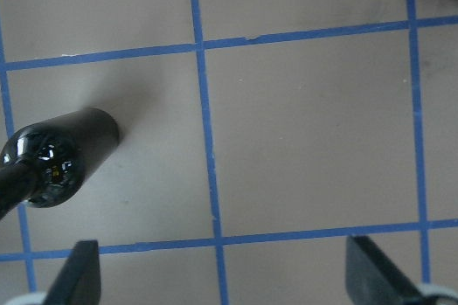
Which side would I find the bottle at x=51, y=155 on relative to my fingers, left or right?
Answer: Pretty sure it's left.
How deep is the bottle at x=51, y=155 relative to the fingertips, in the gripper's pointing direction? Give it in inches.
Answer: About 6.5 inches, forward only.
